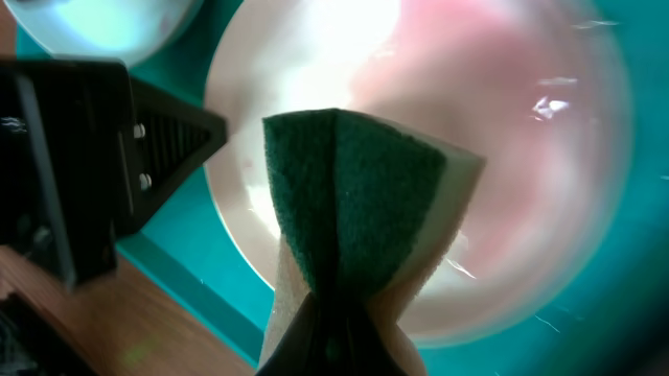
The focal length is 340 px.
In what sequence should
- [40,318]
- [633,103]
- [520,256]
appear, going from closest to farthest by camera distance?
[633,103] < [520,256] < [40,318]

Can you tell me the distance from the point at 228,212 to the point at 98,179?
0.347 feet

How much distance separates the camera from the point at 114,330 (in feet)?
1.024

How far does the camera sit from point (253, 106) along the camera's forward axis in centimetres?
19.6

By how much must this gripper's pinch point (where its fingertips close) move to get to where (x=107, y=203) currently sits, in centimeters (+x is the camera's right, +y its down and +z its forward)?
(-7.2, -2.9, 1.4)

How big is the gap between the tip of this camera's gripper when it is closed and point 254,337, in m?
0.165

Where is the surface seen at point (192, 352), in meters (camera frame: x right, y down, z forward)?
(-0.112, 0.134, 0.273)

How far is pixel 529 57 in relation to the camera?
5.52 inches

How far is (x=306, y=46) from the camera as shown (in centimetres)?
17.8

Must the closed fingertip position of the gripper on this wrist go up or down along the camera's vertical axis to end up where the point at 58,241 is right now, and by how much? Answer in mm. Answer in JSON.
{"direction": "up", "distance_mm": 18}

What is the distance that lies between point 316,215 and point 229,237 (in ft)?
0.537

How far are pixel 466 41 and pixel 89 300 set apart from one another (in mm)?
377

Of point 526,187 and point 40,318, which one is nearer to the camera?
point 526,187

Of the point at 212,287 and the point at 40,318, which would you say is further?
the point at 40,318

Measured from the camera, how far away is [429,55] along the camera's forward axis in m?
0.156

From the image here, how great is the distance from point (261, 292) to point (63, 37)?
0.224m

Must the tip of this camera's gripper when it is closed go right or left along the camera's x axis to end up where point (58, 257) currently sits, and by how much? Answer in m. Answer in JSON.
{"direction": "left", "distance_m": 0.082}

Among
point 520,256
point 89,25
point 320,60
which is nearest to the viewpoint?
point 520,256

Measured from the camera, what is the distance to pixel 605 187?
0.454 feet

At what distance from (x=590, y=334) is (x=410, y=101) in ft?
0.442

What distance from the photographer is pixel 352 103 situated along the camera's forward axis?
17.5 centimetres

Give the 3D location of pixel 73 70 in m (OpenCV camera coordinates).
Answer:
(-0.073, -0.033, 0.095)

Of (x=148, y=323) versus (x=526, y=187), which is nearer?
(x=526, y=187)

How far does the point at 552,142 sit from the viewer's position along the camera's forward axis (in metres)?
0.143

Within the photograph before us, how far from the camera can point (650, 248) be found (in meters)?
0.138

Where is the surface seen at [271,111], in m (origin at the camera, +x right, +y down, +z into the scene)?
(-0.035, -0.043, 0.194)
